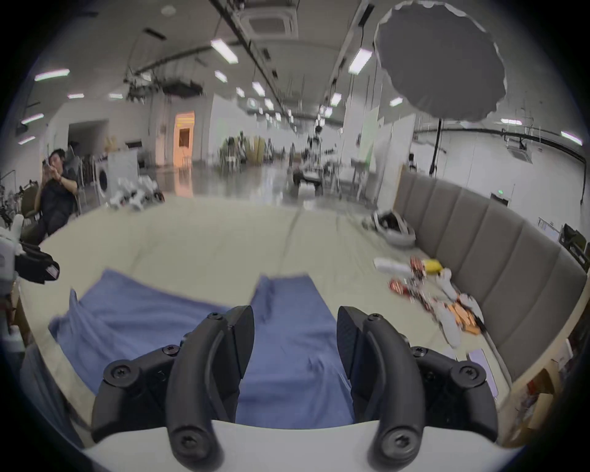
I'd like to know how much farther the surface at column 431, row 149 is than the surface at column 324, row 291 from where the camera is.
573cm
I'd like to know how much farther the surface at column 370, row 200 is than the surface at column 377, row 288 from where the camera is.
325cm
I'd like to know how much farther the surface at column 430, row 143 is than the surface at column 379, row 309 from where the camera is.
573cm
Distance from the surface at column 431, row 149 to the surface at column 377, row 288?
968cm
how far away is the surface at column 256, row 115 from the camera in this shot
600cm
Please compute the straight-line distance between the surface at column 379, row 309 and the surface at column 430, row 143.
992cm
